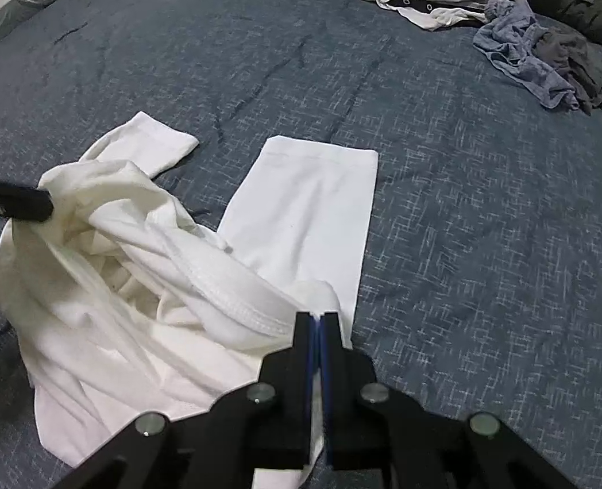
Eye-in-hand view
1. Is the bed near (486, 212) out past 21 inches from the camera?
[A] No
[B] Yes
A
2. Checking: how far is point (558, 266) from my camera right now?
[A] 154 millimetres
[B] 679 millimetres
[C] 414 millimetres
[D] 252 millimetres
D
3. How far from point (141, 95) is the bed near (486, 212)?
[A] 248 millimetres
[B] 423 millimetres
B
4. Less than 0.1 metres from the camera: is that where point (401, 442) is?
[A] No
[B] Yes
B
